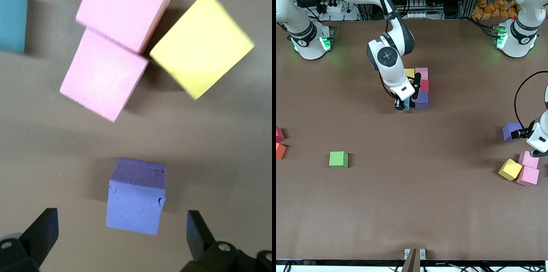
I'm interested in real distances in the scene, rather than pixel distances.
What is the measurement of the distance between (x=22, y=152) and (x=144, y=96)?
183mm

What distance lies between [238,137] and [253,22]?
12.6cm

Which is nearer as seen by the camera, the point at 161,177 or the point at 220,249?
the point at 220,249

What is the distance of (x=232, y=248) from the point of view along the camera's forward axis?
10.3 cm

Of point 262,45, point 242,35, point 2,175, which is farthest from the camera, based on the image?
point 2,175

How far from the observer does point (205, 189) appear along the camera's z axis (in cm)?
29.1

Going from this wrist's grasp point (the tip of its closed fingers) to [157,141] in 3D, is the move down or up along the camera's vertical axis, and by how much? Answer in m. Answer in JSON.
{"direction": "up", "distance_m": 0.057}

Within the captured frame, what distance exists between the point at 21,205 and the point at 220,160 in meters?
0.295

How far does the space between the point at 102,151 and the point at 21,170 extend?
0.401 feet

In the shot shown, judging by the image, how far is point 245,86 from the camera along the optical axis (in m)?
0.246

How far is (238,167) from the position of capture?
0.909 ft

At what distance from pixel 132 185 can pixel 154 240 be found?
143mm

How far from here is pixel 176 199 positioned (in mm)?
300

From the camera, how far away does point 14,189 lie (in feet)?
1.047

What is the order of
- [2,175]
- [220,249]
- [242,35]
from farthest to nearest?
1. [2,175]
2. [242,35]
3. [220,249]

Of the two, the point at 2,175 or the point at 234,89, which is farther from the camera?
the point at 2,175

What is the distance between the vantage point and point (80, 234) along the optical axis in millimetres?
336

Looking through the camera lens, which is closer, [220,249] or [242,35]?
[220,249]

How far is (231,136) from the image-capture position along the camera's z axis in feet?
0.870

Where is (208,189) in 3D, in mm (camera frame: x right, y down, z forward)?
(96, 71, 290)

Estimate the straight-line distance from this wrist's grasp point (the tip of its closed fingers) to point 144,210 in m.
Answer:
0.081

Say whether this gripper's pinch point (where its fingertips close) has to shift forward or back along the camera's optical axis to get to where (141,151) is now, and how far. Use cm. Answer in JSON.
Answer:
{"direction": "forward", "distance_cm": 11.9}

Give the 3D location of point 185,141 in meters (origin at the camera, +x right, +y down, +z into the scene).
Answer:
(0.062, 0.007, 0.273)

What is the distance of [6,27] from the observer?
21.6 centimetres

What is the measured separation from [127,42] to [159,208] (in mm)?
169

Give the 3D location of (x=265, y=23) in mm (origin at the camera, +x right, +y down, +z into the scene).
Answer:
(133, -116, 225)

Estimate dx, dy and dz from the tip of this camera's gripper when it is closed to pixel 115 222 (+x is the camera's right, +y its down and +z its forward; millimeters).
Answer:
(-14, 35, 86)
